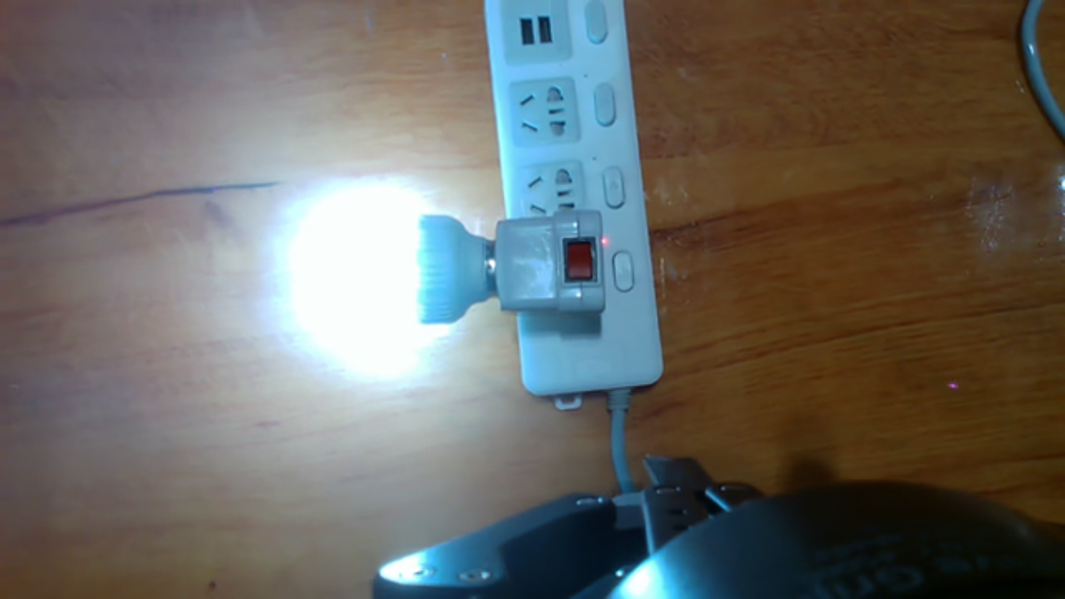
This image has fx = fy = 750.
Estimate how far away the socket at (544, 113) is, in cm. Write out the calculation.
Actual size ≈ 3.3 cm
Endpoints: (541, 79), (547, 144)
Apparent size = √((547 − 541)² + (144 − 79)²) = 65 px
Distance = focal length × actual size / apparent size = 750 × 3.3 / 65 = 38.1 cm
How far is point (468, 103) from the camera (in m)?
0.411
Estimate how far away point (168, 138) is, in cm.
41.2
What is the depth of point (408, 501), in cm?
39.8
